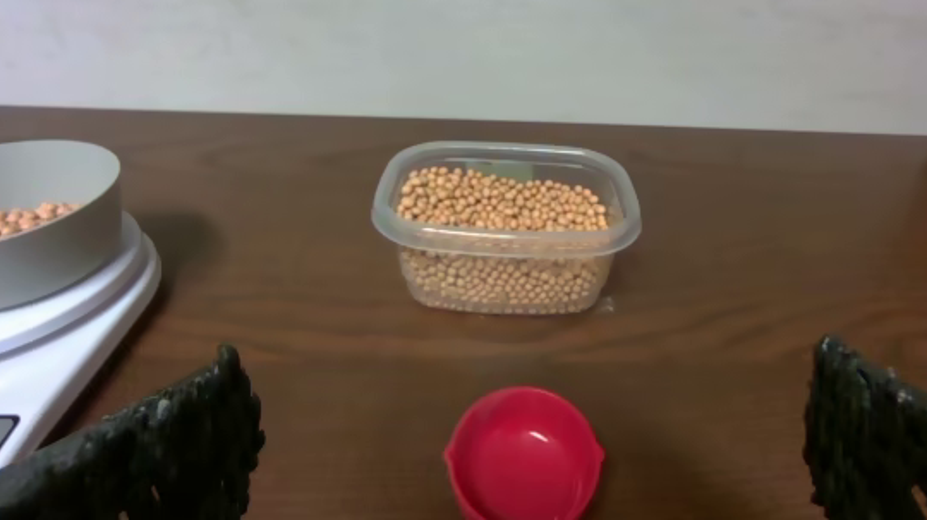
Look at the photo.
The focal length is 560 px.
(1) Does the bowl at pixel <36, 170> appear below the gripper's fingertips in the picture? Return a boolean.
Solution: False
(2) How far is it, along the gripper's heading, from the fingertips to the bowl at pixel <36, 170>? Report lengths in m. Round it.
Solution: About 0.24 m
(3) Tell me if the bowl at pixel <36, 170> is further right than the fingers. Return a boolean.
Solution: False
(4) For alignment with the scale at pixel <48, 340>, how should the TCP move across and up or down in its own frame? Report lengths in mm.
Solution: 246 mm left, 110 mm down
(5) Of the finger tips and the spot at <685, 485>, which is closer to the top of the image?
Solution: The finger tips
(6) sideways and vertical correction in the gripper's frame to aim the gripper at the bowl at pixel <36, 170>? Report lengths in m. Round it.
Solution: 0.30 m left, 0.05 m down
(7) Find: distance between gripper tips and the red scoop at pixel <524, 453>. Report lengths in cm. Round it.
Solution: About 17 cm
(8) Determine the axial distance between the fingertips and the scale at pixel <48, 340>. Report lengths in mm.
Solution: About 158 mm
